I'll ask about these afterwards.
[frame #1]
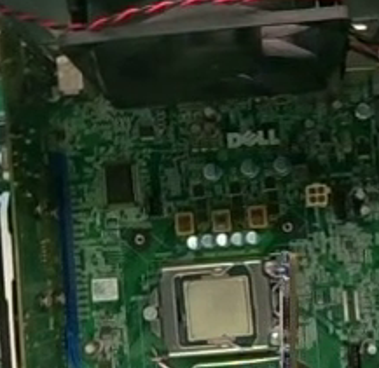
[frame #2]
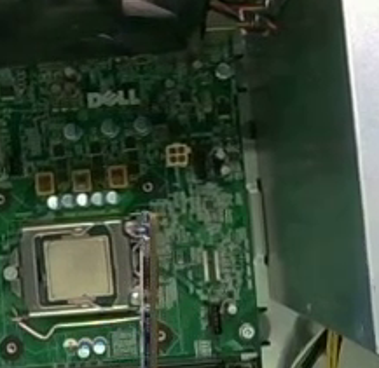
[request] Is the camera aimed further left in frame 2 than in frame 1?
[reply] no
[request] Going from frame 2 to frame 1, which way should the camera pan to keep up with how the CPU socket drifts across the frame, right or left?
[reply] right
